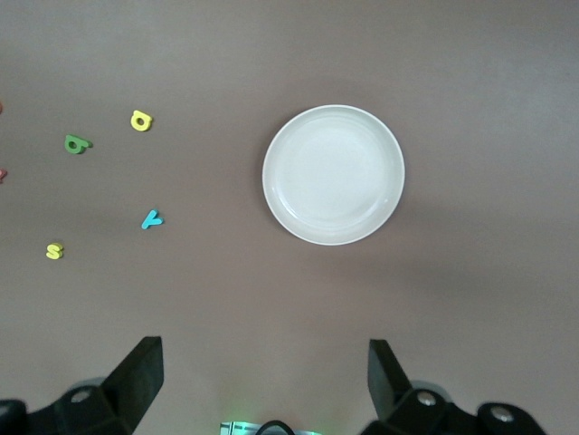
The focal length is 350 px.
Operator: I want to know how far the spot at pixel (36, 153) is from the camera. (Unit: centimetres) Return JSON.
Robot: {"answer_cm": 50.8}
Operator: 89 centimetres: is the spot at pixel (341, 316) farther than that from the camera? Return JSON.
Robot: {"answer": false}
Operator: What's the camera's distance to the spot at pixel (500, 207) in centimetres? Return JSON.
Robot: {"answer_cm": 52.1}
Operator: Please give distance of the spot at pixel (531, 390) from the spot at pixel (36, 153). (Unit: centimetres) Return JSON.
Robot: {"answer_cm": 89.6}
